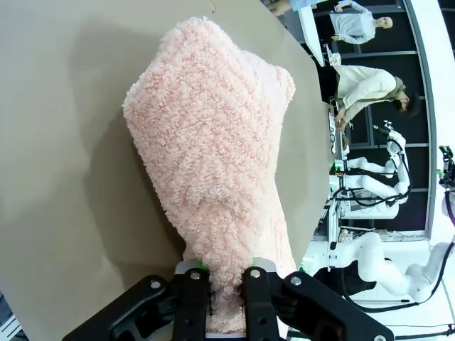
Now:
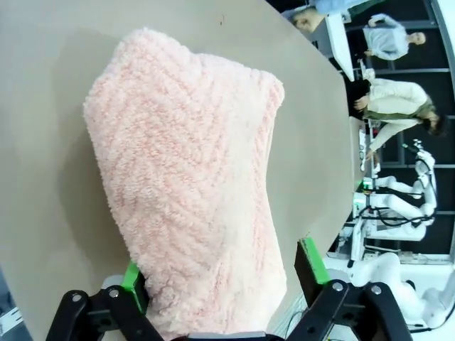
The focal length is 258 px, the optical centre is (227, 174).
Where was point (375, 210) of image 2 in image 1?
[348, 191]
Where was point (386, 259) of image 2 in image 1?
[367, 239]
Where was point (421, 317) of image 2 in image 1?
[407, 293]
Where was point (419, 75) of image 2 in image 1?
[386, 58]
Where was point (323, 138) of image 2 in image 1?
[303, 125]
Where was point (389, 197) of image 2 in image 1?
[363, 177]
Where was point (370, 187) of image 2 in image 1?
[342, 168]
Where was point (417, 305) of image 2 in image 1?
[402, 281]
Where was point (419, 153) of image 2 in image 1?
[391, 134]
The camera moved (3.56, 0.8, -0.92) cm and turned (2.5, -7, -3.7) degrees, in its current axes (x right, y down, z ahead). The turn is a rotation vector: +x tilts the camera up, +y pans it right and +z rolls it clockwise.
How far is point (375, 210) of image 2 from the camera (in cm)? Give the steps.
Same point in image 1: (348, 191)
Lens distortion: too large to triangulate
Depth ≈ 194.8 cm
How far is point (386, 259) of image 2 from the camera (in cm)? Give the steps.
Same point in image 1: (367, 239)
Lens distortion: too large to triangulate
Depth ≈ 89.3 cm
